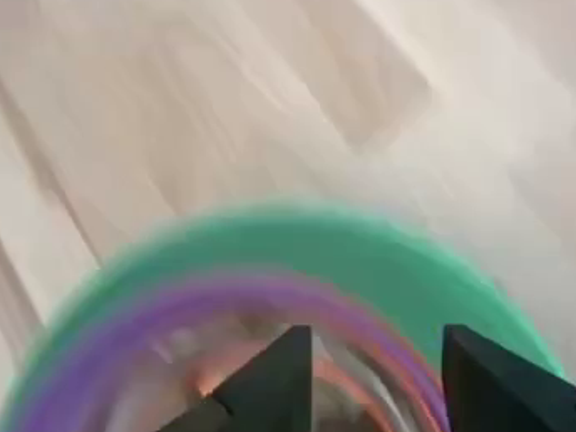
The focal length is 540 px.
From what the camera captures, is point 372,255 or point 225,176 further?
point 225,176

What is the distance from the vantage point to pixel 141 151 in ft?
0.97

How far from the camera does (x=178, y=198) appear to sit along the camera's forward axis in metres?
0.28

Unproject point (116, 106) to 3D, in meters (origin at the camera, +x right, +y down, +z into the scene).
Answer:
(-0.093, -0.059, 0.306)

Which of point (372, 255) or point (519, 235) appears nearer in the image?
point (372, 255)

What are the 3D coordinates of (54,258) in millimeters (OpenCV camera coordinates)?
(-126, 24, 299)

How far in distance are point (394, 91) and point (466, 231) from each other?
0.08 m

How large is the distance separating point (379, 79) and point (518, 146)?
74 millimetres

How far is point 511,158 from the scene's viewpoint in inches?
9.61

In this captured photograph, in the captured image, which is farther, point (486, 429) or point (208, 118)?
point (208, 118)

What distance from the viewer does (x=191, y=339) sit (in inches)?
9.33

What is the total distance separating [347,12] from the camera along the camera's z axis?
280 mm

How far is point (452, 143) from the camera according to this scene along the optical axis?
253 millimetres

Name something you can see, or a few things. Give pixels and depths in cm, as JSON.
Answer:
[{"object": "purple plate", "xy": [203, 310], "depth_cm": 23.4}, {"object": "mint green plate", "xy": [337, 241], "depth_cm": 22.0}]

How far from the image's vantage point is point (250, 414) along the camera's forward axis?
2.60 inches

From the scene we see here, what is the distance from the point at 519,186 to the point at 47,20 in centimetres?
28.0

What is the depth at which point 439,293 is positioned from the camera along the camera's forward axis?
20.8cm

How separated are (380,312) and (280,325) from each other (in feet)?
0.14
